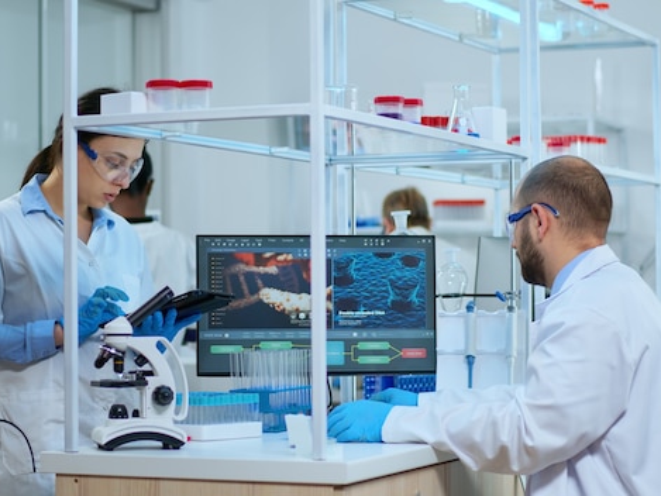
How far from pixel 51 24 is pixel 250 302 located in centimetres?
271

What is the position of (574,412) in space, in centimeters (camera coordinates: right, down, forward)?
(42, 29, 223)

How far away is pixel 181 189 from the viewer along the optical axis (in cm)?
622

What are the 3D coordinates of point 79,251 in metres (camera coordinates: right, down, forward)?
(-0.55, 0.01, 2.76)

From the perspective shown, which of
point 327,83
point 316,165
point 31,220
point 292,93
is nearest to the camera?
point 316,165

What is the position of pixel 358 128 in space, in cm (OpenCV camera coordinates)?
(7, -28, 298)

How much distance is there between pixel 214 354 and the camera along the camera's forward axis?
8.96ft

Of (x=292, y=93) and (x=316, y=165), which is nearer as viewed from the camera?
(x=316, y=165)

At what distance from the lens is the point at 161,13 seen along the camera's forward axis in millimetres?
6166

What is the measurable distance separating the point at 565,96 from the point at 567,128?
37 centimetres

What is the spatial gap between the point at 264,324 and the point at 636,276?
0.79 metres

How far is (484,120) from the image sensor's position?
2961 mm

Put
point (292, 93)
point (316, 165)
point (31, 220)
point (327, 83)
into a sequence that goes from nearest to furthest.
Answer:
point (316, 165), point (31, 220), point (327, 83), point (292, 93)

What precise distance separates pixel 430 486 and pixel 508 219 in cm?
55

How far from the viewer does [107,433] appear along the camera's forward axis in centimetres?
230

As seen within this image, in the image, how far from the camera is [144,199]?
4716 mm

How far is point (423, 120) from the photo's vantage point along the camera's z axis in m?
2.90

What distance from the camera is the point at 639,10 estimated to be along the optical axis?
6.15 meters

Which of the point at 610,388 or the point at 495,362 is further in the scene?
the point at 495,362

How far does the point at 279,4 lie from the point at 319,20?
454 cm

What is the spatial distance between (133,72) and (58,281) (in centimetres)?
344

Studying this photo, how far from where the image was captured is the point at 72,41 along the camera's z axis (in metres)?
2.41
